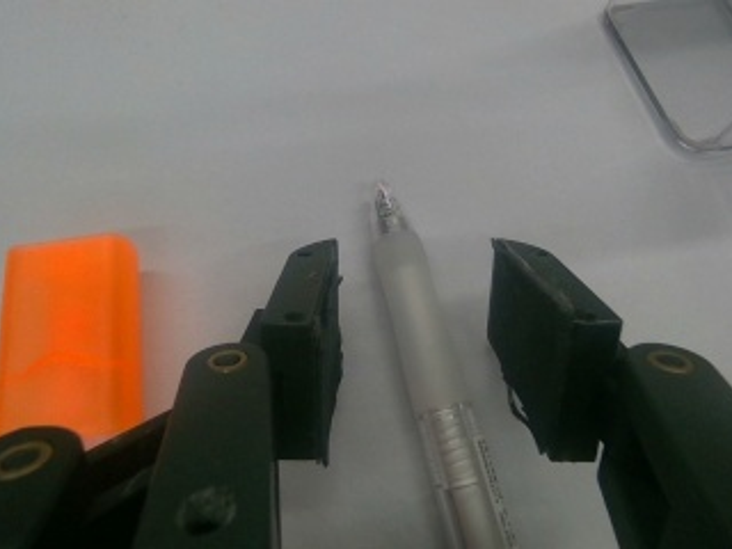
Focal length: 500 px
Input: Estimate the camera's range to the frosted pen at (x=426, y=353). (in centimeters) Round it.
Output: about 10 cm
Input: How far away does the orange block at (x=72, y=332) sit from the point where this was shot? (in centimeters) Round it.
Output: about 9 cm
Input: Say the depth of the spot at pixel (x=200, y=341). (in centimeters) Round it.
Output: about 11 cm
